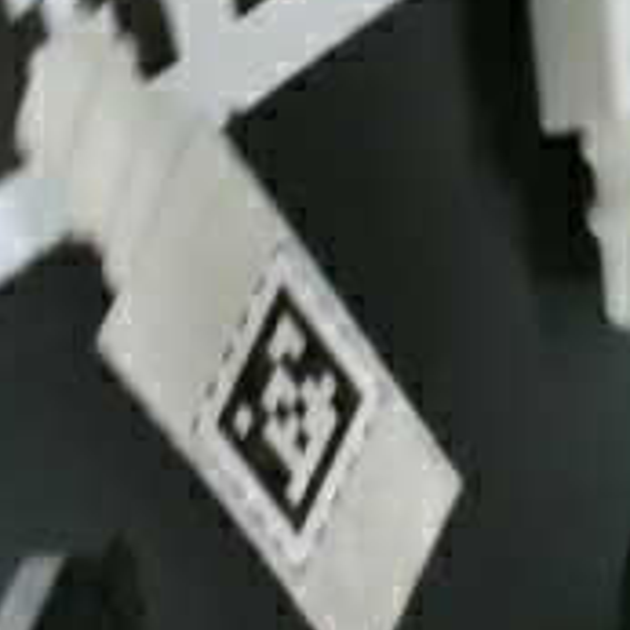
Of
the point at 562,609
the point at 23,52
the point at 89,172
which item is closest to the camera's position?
the point at 89,172

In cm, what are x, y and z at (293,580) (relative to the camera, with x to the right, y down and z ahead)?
(-0.4, 2.8, 10.9)

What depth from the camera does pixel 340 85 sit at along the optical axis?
133mm

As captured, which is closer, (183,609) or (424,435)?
(424,435)

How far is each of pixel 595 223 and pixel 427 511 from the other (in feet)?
0.183

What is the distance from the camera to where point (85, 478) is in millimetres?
135

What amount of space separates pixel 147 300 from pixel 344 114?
0.177ft

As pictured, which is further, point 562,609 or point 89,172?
point 562,609

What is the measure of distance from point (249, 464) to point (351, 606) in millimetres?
25

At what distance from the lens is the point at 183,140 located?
0.345ft

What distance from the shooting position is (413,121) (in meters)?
0.136

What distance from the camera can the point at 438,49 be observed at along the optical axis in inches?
5.31

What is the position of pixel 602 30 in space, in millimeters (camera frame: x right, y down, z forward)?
(56, -31, 110)

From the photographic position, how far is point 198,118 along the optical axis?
0.429 ft

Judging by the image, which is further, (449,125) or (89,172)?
(449,125)

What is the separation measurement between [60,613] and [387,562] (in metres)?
0.059

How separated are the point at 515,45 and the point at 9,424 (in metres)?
0.127

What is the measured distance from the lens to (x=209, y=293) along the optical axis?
104 millimetres

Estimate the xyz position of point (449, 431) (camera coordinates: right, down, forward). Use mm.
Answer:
(34, 16, 142)

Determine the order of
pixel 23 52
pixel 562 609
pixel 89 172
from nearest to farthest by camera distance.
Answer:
pixel 89 172
pixel 23 52
pixel 562 609

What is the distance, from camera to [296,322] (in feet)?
0.350

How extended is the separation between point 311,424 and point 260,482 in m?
0.011

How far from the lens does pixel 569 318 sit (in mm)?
143
